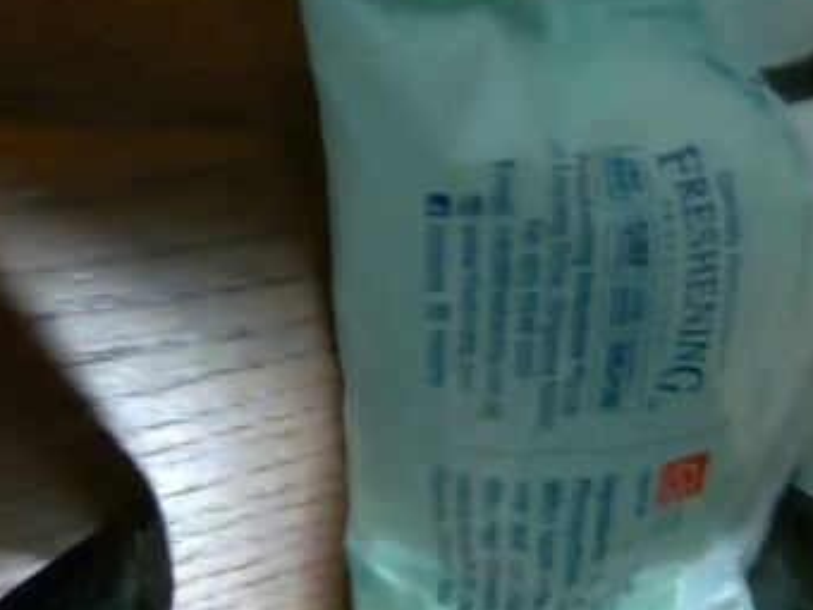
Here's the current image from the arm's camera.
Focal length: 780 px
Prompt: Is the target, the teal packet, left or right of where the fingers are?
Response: Going by the photo, right.

